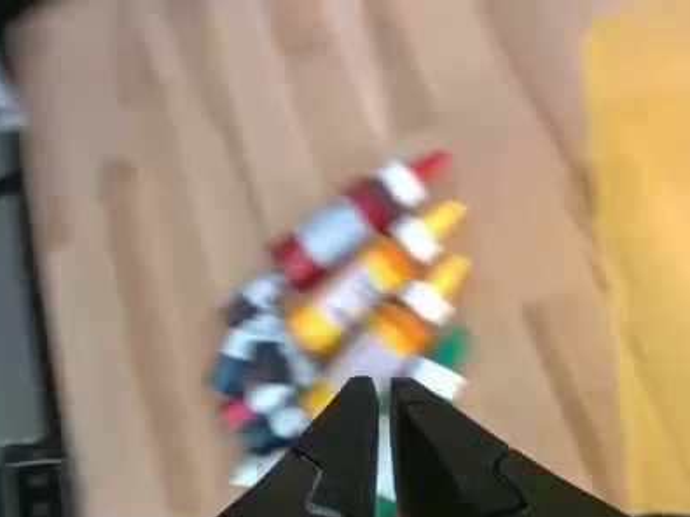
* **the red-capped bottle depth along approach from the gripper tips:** 23.4 cm
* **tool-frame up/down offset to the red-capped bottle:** Up by 0.3 cm
